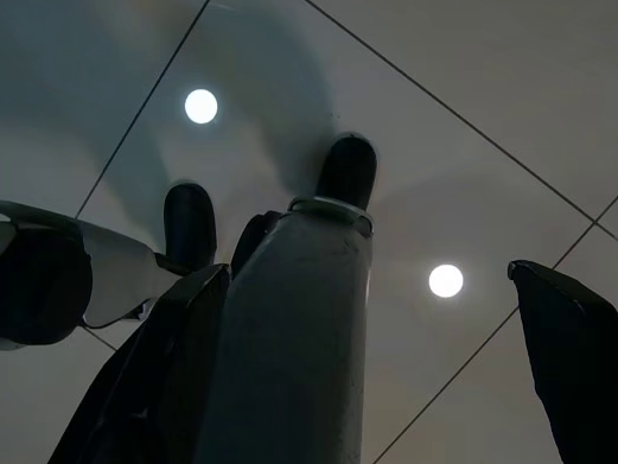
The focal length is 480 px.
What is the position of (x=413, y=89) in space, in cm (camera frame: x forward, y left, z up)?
(57.5, -12.7, 17.4)

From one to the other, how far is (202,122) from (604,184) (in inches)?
20.03

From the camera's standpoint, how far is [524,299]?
0.348 ft

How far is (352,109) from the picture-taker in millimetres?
589

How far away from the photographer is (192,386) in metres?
0.086

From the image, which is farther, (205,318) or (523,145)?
(523,145)

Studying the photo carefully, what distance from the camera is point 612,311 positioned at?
8.2 centimetres

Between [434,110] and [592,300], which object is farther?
[434,110]

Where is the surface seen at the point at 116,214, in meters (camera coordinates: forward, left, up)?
(0.664, 0.260, 0.025)

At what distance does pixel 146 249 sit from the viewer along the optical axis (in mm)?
456

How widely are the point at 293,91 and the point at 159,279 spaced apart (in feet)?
0.930

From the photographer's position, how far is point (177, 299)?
91 millimetres

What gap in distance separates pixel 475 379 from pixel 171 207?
471 mm

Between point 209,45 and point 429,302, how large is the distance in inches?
17.17

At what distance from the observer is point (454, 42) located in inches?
21.79

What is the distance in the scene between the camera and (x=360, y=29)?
1.859 feet

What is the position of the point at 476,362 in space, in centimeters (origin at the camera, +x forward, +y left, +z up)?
(65.9, -22.9, -17.8)

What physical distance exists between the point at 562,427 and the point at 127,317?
0.489m

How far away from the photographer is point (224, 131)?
617 mm

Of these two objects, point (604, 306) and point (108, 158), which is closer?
point (604, 306)
